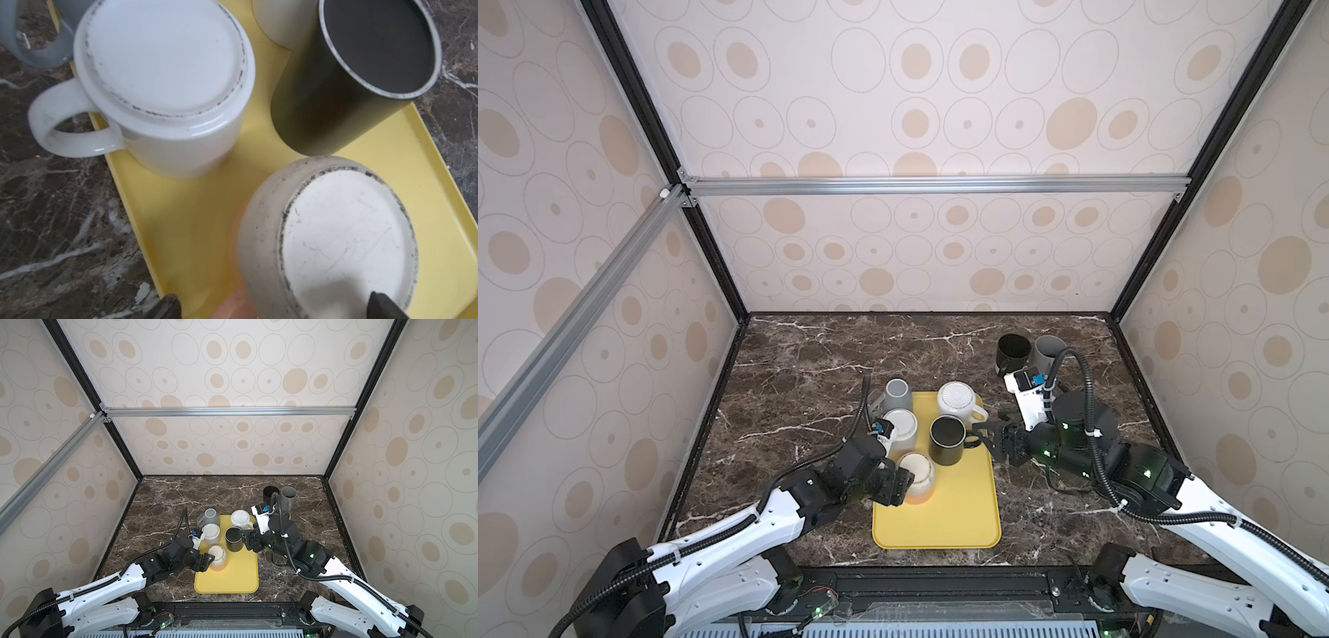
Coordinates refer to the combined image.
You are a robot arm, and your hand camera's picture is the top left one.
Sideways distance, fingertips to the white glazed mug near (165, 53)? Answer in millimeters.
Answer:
Left by 49 mm.
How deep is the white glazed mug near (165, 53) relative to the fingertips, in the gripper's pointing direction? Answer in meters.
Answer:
About 0.061 m.
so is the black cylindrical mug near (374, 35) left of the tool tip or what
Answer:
Nope.
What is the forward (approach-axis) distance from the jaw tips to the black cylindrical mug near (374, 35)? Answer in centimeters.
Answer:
About 8.7 cm.
